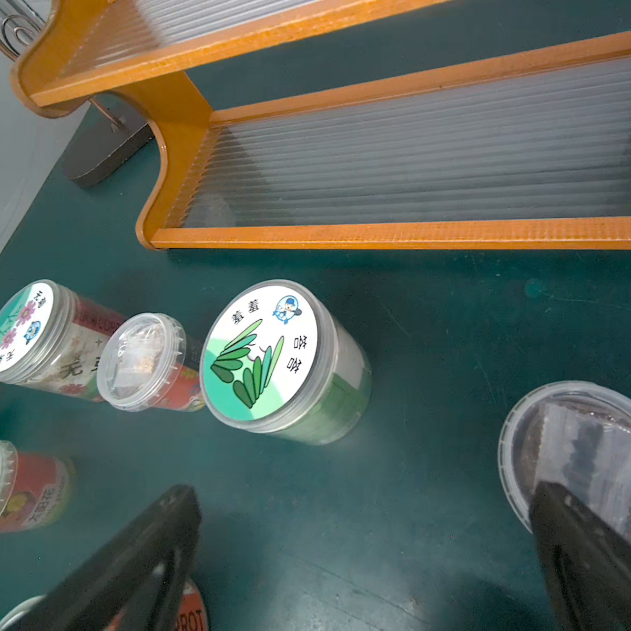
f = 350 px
What is the separation between the fingertips and the leaf-print jar located at (285, 371)?
The fingertips are 10.8 centimeters from the leaf-print jar located at (285, 371).
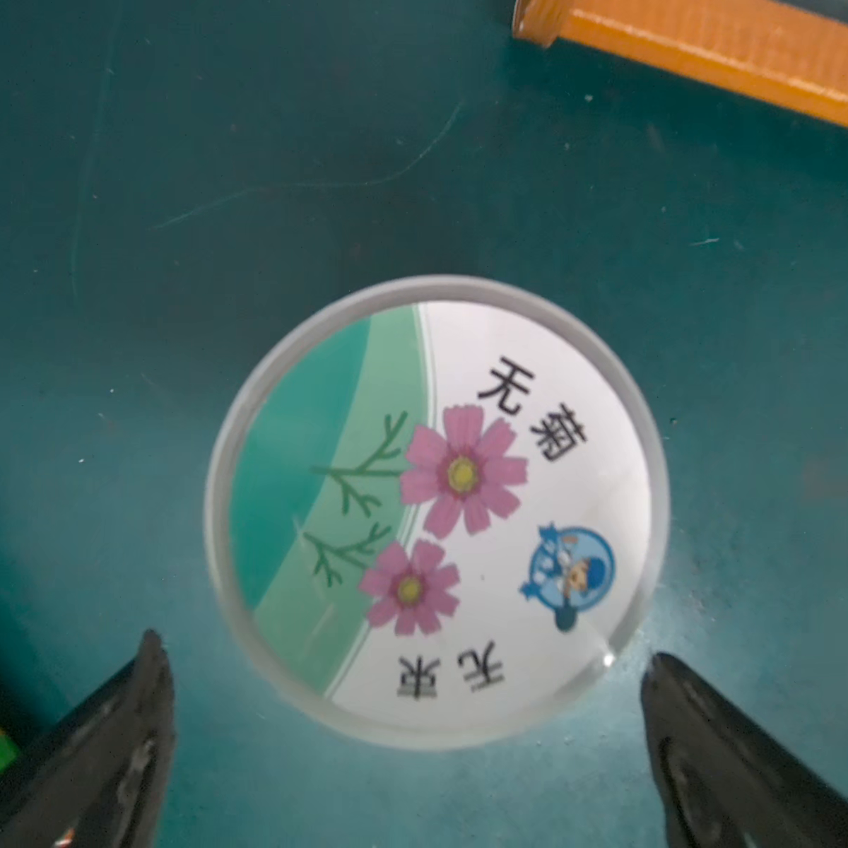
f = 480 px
What is the separation between the fingertips and the pink-flower lid located at (438, 507)?
The fingertips are 3.7 centimeters from the pink-flower lid located at (438, 507).
